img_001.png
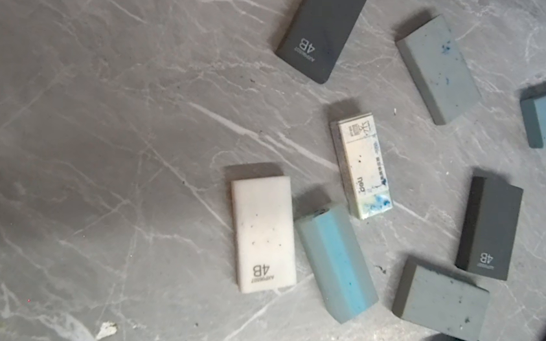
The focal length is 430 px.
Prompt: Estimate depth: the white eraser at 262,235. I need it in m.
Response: 0.183 m.

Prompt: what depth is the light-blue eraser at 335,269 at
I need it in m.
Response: 0.187 m.

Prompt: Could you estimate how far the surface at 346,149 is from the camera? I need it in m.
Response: 0.189 m.

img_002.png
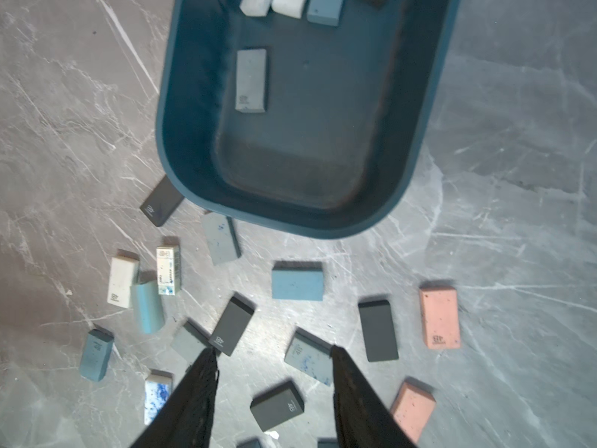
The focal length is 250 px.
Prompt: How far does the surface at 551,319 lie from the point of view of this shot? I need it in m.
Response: 0.218 m.

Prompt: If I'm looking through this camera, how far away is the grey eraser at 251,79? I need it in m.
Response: 0.202 m.

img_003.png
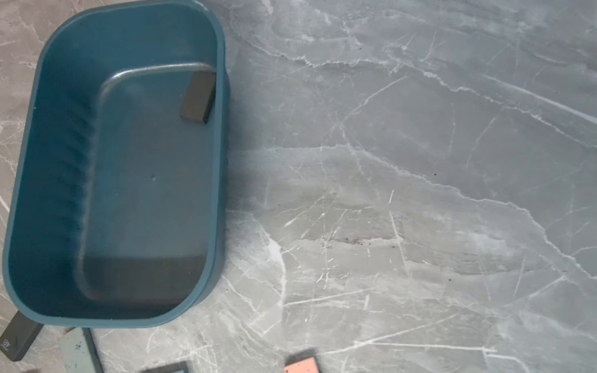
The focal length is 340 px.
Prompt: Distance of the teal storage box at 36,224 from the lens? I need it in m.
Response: 0.257 m.

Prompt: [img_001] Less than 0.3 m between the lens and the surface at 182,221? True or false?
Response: True.

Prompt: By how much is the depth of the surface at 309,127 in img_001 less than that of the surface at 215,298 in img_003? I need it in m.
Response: 0.078 m.

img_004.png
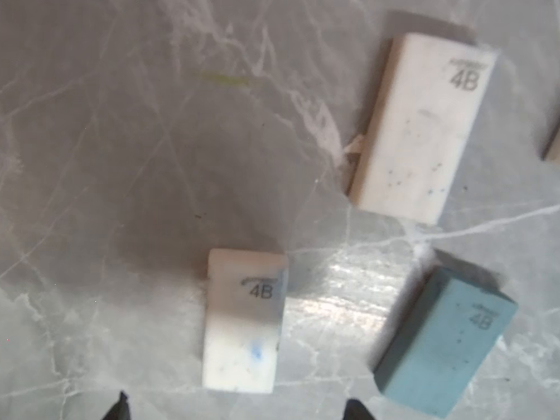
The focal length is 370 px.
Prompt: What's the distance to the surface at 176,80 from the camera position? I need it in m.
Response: 0.104 m.

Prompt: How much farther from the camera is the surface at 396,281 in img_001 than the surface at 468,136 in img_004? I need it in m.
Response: 0.103 m.

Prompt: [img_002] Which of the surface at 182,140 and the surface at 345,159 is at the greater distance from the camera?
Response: The surface at 345,159.

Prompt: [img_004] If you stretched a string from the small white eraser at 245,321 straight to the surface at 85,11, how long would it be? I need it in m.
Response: 0.095 m.

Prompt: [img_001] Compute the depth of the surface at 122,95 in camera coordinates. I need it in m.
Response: 0.178 m.

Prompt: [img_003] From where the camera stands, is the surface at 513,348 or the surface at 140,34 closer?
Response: The surface at 513,348.

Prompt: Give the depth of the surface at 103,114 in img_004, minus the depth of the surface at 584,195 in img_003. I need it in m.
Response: -0.180 m.

